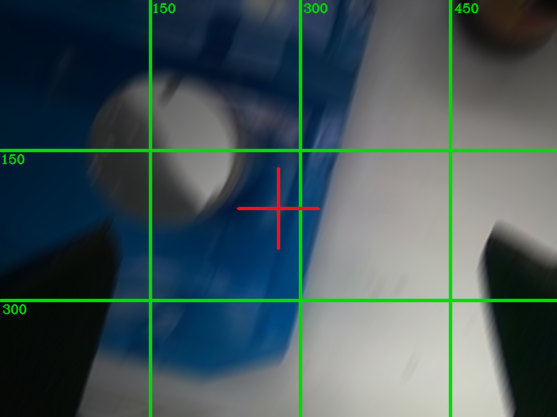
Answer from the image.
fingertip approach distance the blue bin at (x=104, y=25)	14.4 cm
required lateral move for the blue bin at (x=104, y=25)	left
